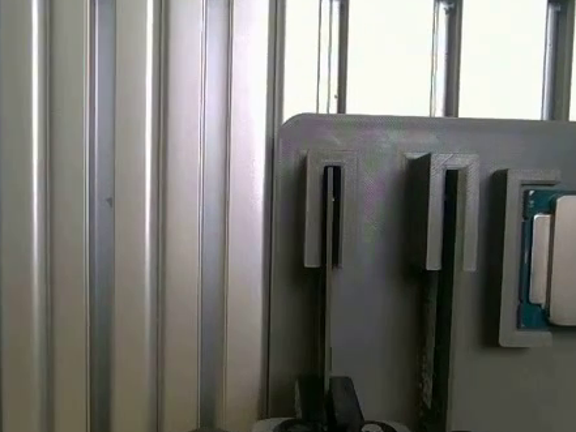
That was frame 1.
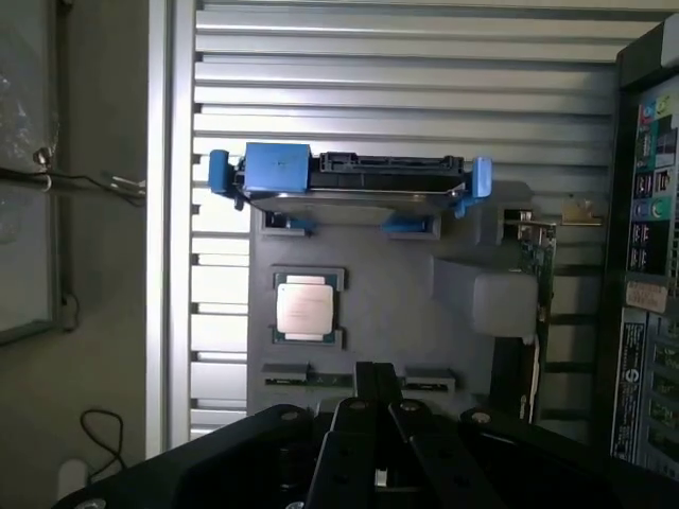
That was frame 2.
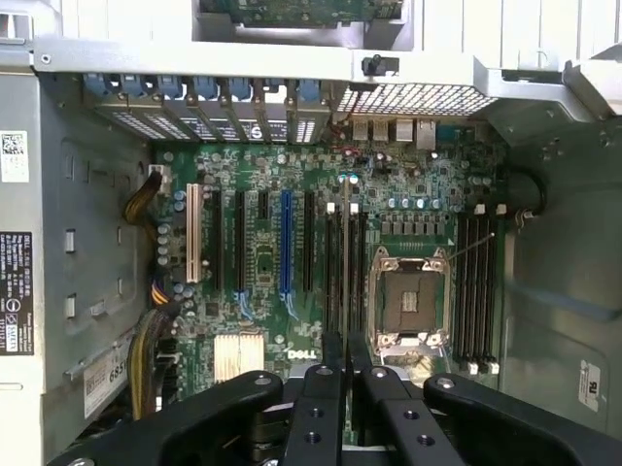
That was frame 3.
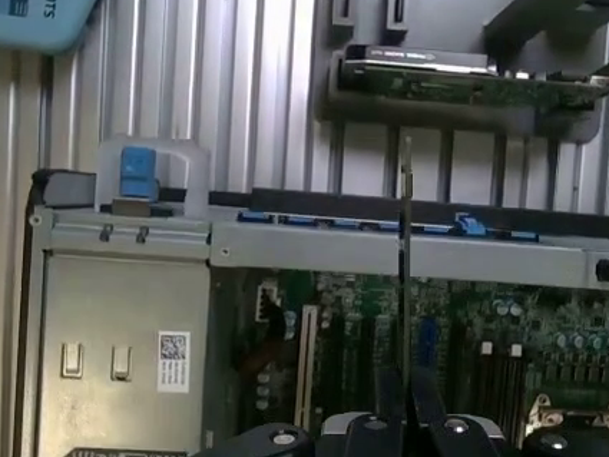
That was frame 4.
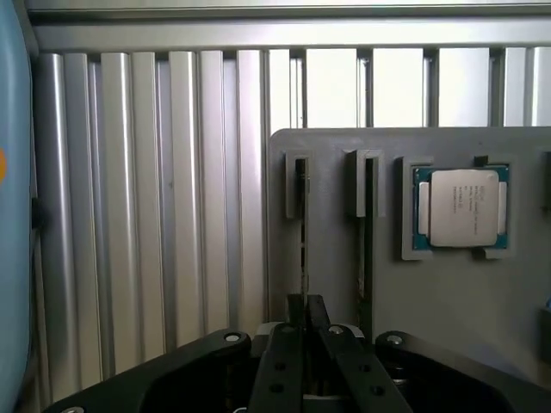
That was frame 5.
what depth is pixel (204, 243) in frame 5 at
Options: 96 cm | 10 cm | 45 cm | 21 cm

21 cm

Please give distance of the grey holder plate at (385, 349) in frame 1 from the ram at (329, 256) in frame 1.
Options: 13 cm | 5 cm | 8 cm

5 cm

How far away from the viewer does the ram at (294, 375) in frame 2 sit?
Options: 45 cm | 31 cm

31 cm

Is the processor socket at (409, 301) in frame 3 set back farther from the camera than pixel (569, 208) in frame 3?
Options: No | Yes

Yes

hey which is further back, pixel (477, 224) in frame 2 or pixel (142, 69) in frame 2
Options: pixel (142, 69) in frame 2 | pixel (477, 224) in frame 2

pixel (142, 69) in frame 2

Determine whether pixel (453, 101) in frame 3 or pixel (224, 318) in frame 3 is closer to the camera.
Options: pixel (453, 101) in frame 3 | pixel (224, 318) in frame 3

pixel (453, 101) in frame 3

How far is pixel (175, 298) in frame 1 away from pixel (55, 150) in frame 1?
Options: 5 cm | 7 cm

7 cm

